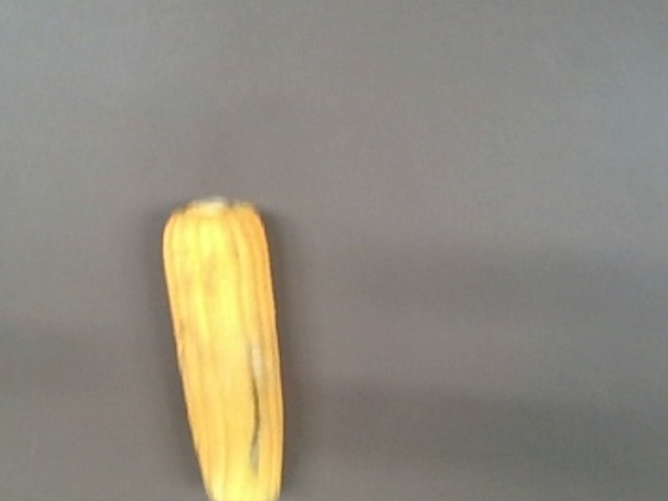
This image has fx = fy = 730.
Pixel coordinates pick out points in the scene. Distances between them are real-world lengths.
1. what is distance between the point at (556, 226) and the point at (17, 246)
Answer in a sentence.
The distance separating the point at (556, 226) and the point at (17, 246) is roughly 11 inches.
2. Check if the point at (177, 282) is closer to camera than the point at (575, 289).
yes
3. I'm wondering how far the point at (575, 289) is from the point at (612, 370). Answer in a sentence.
The point at (612, 370) and the point at (575, 289) sit about 2 inches from each other.
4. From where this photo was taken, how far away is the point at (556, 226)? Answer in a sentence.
The point at (556, 226) has a depth from the camera of 15 inches.
